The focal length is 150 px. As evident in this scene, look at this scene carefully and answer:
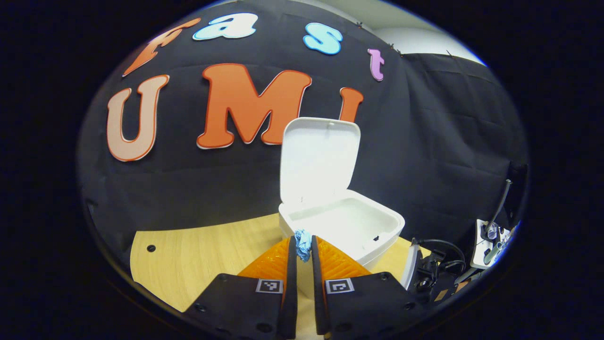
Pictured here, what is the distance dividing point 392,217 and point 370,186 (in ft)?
1.822

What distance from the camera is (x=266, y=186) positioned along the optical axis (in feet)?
1.871

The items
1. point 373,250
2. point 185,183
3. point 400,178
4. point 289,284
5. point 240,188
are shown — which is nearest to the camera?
point 289,284

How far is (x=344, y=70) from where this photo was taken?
19.61 inches

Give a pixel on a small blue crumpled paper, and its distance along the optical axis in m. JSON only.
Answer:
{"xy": [302, 246], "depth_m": 0.126}

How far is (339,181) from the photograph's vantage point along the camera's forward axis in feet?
1.173

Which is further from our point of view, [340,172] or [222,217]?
[222,217]

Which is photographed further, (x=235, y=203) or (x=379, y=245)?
(x=235, y=203)

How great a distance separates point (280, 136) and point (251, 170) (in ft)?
0.554

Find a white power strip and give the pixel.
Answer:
(490, 238)

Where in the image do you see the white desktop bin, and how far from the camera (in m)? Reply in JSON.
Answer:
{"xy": [348, 229], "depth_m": 0.371}

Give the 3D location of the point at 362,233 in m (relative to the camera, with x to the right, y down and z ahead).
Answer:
(0.151, 0.164, 0.325)

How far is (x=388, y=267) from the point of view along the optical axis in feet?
1.189

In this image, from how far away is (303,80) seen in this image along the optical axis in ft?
1.464

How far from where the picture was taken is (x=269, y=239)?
0.543 metres

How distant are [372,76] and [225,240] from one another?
113.0 centimetres

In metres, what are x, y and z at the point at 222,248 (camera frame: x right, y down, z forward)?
(-0.298, 0.321, 0.454)

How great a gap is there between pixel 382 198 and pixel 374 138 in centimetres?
38.5

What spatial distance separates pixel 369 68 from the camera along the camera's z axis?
55.0 centimetres

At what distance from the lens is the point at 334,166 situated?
335 mm

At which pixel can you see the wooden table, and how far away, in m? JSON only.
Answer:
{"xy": [198, 255], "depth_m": 0.384}
